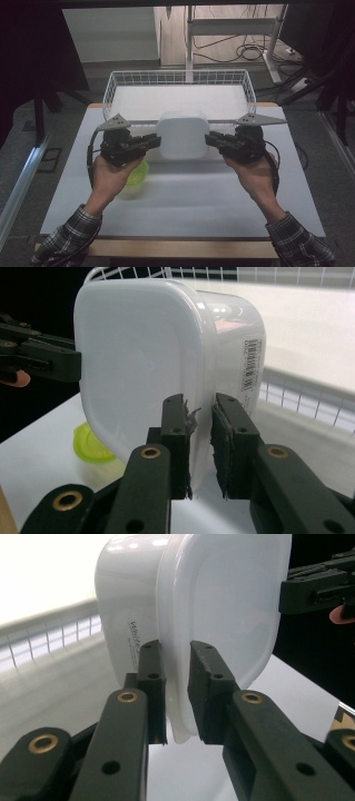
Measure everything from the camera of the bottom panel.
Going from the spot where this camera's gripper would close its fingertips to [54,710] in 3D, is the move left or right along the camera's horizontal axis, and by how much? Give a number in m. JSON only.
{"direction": "left", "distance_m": 0.153}

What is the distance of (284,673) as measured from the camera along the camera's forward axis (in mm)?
532

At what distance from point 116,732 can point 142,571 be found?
105mm

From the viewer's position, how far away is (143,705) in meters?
0.071

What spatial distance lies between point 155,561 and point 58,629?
35.6cm

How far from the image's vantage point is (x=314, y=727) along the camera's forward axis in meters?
0.441

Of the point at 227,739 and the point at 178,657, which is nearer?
the point at 227,739

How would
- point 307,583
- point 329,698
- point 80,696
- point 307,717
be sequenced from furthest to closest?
point 329,698, point 307,717, point 80,696, point 307,583

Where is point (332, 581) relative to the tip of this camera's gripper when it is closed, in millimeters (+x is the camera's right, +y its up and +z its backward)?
(108, 54, -63)

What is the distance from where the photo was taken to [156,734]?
88 millimetres

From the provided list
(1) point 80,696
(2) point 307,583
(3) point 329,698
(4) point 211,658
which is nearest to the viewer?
(4) point 211,658

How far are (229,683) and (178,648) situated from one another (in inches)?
1.72

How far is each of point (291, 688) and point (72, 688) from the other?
41.3cm

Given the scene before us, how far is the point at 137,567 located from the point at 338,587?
0.450 feet

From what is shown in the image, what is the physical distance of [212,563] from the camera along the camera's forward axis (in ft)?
0.433

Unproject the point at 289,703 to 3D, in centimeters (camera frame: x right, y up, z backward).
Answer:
(21.0, -6.8, -46.6)

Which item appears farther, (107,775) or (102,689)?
(102,689)

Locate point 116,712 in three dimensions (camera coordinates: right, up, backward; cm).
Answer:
(-1.7, -1.3, -6.7)

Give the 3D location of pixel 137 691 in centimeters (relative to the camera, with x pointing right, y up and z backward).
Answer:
(-1.3, -0.8, -7.8)

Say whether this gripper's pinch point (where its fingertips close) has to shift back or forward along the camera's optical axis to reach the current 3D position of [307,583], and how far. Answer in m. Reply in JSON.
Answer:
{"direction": "forward", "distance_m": 0.063}

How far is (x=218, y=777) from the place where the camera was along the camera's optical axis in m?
0.319

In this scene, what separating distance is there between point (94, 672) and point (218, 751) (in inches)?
8.47

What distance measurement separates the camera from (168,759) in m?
0.313

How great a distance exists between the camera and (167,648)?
0.122 meters

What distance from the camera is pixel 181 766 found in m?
0.312

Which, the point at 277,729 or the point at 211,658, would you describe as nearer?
the point at 277,729

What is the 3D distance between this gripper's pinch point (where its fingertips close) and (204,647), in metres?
0.016
